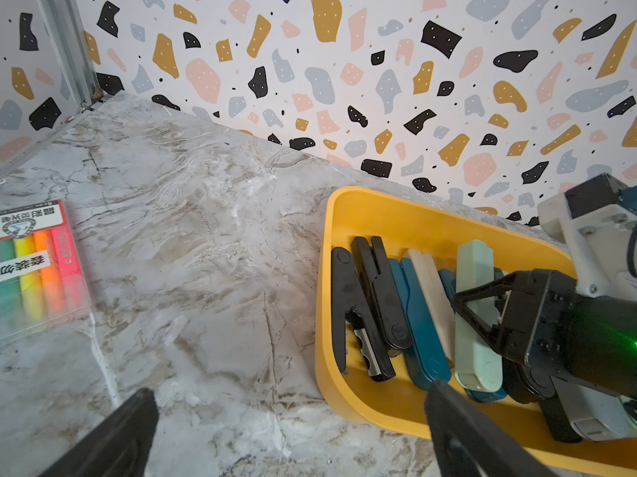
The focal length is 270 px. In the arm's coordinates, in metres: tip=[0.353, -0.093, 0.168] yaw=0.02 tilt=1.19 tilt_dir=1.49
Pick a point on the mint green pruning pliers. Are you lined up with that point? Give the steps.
Mint green pruning pliers: pixel (477, 346)
Spot straight below the gripper: (238, 451)
Gap right in the picture: about 0.203 m
Gap up in the picture: about 0.072 m
Picture right, in the arm's axes = (cos(yaw), sin(yaw)) = (cos(0.02), sin(0.02)) = (1.000, 0.020)
Picture up, in the arm's axes = (-sin(yaw), cos(yaw)) = (-0.020, 1.000)
Move = gap right * picture right + gap up * picture up = 0.203 * (1.000, 0.020) + 0.072 * (-0.020, 1.000) = (0.202, 0.076) m
Target = tip + move = (0.353, -0.093) + (0.202, 0.076) = (0.555, -0.017) m
Length of the move = sqrt(0.202^2 + 0.076^2) = 0.216 m
Lined up (within 0.02 m)? 0.216 >= 0.02, so no
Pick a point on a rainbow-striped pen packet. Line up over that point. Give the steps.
Rainbow-striped pen packet: pixel (12, 276)
Spot straight below the gripper: (238, 451)
Gap right in the picture: about -0.210 m
Gap up in the picture: about 0.110 m
Picture right, in the arm's axes = (cos(yaw), sin(yaw)) = (cos(0.02), sin(0.02)) = (1.000, 0.020)
Picture up, in the arm's axes = (-sin(yaw), cos(yaw)) = (-0.020, 1.000)
Move = gap right * picture right + gap up * picture up = -0.210 * (1.000, 0.020) + 0.110 * (-0.020, 1.000) = (-0.212, 0.106) m
Target = tip + move = (0.353, -0.093) + (-0.212, 0.106) = (0.141, 0.013) m
Length of the move = sqrt((-0.212)^2 + 0.106^2) = 0.237 m
Lined up before the move (within 0.02 m)? 0.237 >= 0.02, so no
